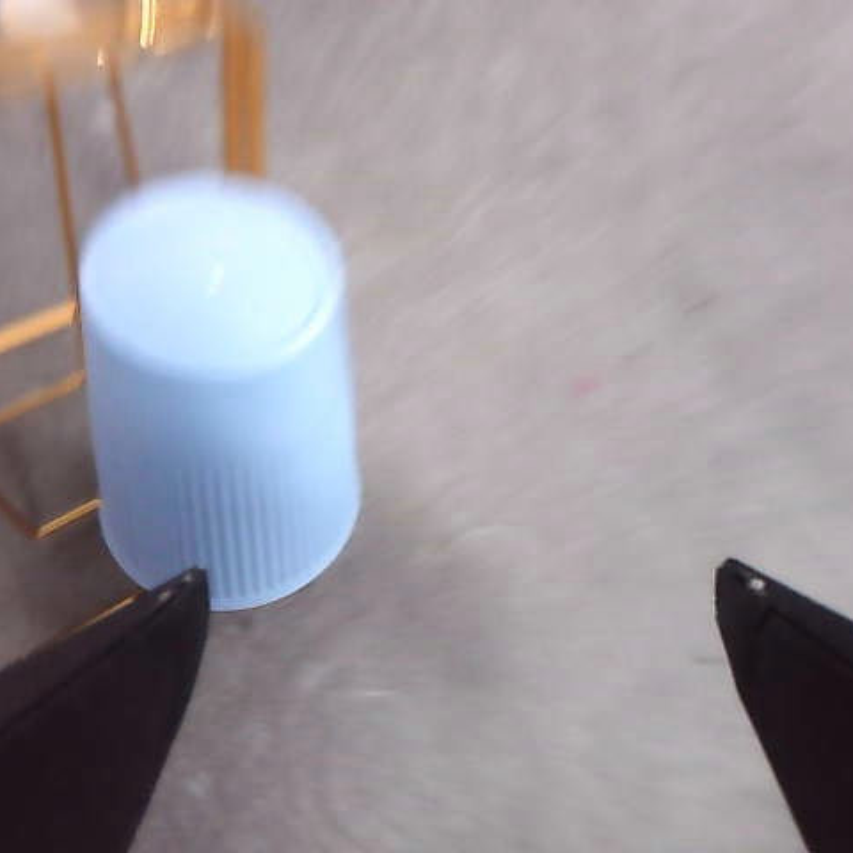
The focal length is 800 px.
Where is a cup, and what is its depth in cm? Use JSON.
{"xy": [223, 381], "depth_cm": 17.6}
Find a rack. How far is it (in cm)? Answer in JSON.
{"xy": [25, 333], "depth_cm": 33.4}
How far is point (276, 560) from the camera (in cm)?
23.9
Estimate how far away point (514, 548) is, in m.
0.33
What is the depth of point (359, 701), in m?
0.29
